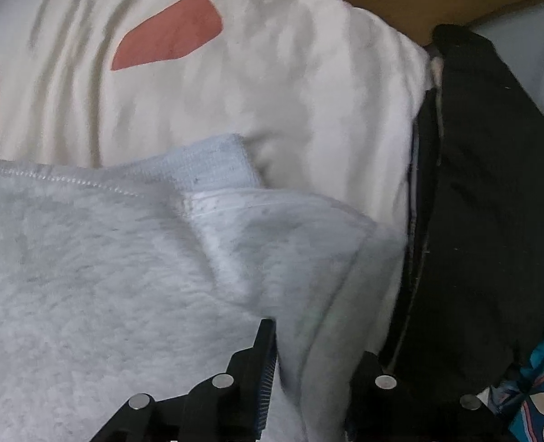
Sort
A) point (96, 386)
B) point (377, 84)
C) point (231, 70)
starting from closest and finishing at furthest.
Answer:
1. point (96, 386)
2. point (231, 70)
3. point (377, 84)

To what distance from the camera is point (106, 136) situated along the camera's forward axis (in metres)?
0.145

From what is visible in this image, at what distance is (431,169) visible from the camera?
0.179 m

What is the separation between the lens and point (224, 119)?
0.170m

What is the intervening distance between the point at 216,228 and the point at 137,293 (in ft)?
0.183

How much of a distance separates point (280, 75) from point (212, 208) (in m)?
0.112

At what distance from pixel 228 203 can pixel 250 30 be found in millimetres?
141

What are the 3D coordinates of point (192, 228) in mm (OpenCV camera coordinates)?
(-42, 3, 144)

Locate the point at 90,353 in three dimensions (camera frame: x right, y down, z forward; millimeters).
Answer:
(-111, 72, 126)

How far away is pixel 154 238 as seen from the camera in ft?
0.449

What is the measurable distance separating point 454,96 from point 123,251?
0.841 ft

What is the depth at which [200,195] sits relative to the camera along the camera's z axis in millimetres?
145

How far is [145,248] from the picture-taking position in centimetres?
13.6

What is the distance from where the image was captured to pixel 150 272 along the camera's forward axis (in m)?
0.136

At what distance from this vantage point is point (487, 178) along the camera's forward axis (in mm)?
164

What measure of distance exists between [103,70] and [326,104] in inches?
6.32

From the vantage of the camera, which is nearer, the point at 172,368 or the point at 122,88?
the point at 172,368

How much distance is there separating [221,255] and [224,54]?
0.139 m

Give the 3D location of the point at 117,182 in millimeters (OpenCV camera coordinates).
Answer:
(-85, -23, 137)

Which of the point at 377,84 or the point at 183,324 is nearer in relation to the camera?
the point at 183,324

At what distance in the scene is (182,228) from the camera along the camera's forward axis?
0.142 meters

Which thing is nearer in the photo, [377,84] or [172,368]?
[172,368]

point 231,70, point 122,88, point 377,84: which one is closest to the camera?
point 122,88
